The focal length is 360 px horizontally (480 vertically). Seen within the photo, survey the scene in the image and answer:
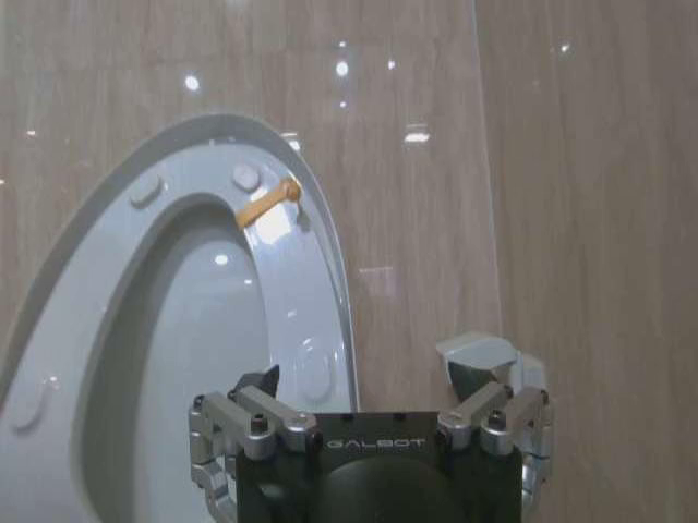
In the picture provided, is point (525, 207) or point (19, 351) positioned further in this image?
point (525, 207)

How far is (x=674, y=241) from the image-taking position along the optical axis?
0.312 meters

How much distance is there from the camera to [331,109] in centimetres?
74.5

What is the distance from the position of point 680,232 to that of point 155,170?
0.570m

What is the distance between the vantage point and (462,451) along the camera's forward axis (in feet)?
0.424

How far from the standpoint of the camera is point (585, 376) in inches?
17.55

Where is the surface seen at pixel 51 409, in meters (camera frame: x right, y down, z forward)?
(-0.304, 0.110, 0.352)

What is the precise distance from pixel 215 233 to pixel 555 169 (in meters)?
0.471

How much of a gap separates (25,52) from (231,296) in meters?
0.732

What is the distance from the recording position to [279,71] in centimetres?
75.2

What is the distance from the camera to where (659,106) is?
0.323 metres

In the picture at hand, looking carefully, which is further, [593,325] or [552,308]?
[552,308]

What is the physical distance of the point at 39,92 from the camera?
2.445 ft

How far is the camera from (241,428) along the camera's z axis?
0.136m

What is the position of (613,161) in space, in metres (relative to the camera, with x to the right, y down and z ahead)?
(0.282, -0.083, 0.382)

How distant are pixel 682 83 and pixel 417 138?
46.9 centimetres

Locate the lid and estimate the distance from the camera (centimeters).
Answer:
(98, 263), 42.0 centimeters
